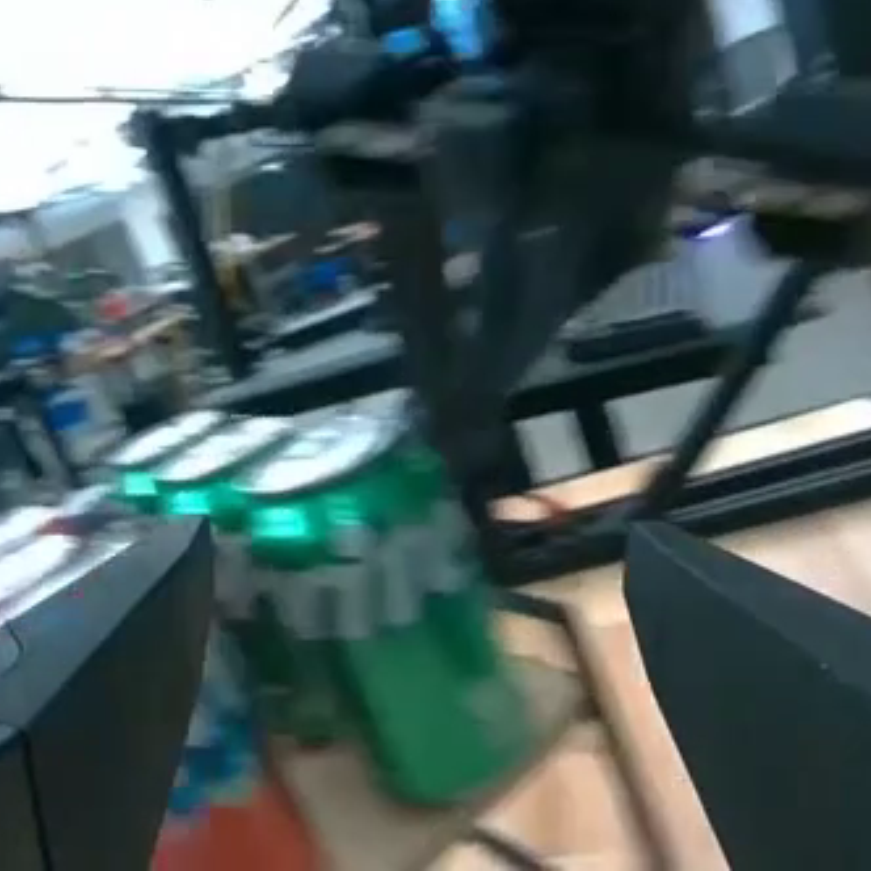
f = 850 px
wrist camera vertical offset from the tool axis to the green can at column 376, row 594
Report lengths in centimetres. 8 down
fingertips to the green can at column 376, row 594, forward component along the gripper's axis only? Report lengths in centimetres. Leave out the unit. 12
